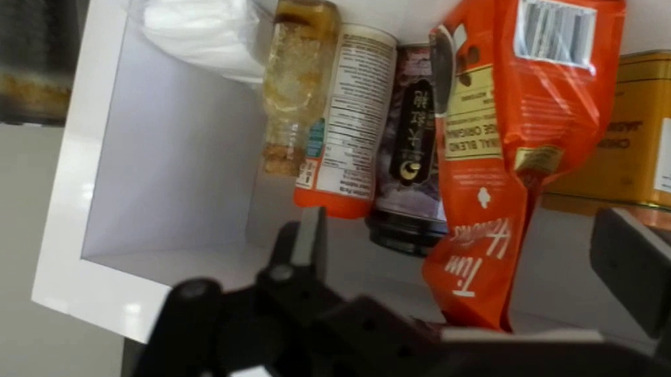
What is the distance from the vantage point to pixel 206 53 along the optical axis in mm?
357

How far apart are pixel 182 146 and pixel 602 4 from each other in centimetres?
33.1

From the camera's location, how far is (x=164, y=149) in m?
0.405

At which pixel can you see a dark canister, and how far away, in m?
[407, 130], 0.370 m

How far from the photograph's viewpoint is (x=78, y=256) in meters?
0.358

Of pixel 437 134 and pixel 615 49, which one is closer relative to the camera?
pixel 615 49

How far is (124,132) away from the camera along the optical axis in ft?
1.211

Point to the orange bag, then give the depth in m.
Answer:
[557, 105], 0.228 m

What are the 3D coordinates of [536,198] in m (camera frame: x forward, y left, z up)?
(0.247, -0.105, -0.005)

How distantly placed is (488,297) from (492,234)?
3.4 cm

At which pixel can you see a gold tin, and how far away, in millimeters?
[639,105], 294 millimeters

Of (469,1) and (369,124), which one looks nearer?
(469,1)

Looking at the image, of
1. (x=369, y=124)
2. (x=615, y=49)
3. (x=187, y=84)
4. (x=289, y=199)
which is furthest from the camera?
(x=289, y=199)

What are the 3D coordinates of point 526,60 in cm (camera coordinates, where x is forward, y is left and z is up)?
(22.7, -9.2, 6.2)

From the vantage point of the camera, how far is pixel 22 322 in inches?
27.76

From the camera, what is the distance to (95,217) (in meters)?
0.363

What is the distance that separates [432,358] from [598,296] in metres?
0.338

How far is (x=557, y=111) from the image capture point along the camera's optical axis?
22.8cm

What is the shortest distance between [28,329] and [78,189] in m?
0.456

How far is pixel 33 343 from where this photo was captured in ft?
2.302
